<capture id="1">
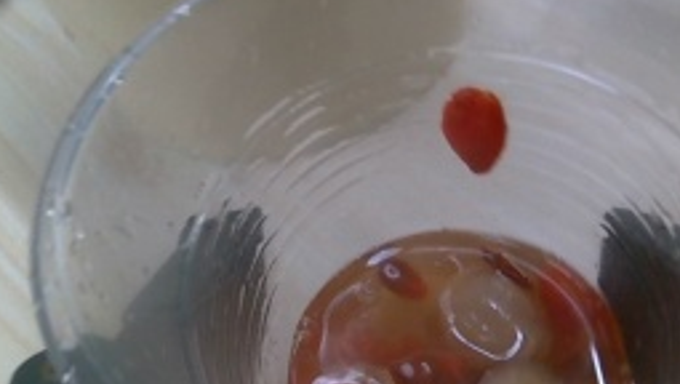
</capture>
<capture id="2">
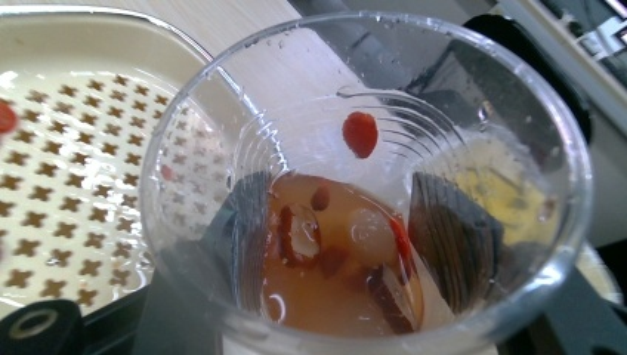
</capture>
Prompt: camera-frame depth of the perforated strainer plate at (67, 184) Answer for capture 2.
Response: The depth of the perforated strainer plate at (67, 184) is 14 cm.

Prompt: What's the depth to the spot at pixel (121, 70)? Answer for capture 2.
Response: The depth of the spot at pixel (121, 70) is 17 cm.

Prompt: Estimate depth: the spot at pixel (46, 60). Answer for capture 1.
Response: The camera sees the spot at pixel (46, 60) at a depth of 24 cm.

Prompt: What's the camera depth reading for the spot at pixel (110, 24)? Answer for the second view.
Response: By my estimate, the spot at pixel (110, 24) is 16 cm from the camera.

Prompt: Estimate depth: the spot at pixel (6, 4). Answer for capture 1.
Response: The image puts the spot at pixel (6, 4) at a depth of 27 cm.

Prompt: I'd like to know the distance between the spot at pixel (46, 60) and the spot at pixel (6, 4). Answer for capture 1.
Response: The distance from the spot at pixel (46, 60) to the spot at pixel (6, 4) is 6 cm.

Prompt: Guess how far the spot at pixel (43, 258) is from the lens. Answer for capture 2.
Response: The image puts the spot at pixel (43, 258) at a depth of 12 cm.

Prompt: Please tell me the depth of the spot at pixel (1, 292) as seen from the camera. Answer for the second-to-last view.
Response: From the lens, the spot at pixel (1, 292) is about 17 cm away.

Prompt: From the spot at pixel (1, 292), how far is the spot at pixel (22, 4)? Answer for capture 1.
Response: Going straight from the spot at pixel (1, 292) to the spot at pixel (22, 4) covers 16 cm.

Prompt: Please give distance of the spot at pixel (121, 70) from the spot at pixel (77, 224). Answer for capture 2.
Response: distance from the spot at pixel (121, 70) to the spot at pixel (77, 224) is roughly 9 cm

